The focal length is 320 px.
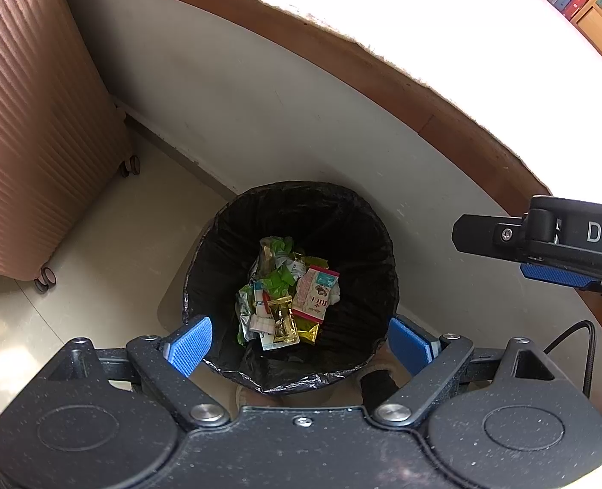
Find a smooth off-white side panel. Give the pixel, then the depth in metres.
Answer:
(262,114), 0.424 metres

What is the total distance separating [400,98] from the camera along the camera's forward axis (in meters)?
0.226

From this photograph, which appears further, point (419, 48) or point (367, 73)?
point (367, 73)

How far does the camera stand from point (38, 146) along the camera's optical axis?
42.8cm

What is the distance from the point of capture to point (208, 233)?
15.25 inches

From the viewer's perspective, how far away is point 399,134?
30.0 cm

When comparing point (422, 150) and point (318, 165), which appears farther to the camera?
point (318, 165)

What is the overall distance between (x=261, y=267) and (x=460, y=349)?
0.456 m

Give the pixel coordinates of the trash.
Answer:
(287,298)

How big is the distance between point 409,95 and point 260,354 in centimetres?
42.6

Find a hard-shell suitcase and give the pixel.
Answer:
[26, 123]

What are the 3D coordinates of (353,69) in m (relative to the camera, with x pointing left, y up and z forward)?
(-0.041, 0.140, 0.227)

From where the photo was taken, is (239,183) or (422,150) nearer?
(422,150)

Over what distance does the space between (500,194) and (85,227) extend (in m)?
0.908

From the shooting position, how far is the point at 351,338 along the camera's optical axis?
0.476 meters

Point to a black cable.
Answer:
(590, 355)

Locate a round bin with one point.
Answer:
[219,247]

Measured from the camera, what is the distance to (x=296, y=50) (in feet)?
0.813

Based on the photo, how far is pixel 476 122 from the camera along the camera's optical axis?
19.0 cm

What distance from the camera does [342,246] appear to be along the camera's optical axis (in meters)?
0.494

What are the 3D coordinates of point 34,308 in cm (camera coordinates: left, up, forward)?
(74.6, -18.0, 65.0)

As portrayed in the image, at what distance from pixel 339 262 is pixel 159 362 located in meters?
0.451
